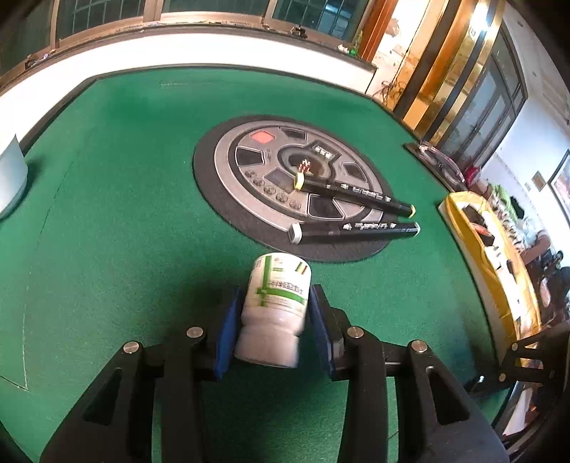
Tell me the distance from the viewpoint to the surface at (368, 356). 2.4 in
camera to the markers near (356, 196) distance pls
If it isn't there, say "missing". 7.5 in
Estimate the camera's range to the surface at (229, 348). 3.2 in
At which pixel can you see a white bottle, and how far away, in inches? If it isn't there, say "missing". (276, 306), 3.6 in
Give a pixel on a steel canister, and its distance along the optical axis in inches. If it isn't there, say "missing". missing
